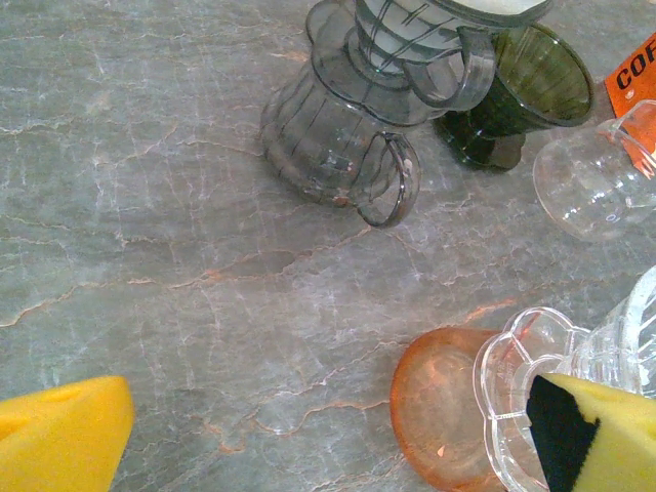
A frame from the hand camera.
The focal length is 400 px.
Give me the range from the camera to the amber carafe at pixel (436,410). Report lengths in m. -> 0.272 m.
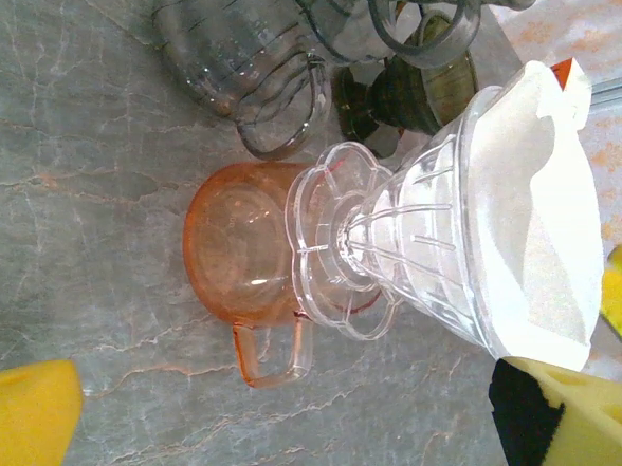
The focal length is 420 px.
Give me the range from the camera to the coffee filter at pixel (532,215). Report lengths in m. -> 0.116 m.
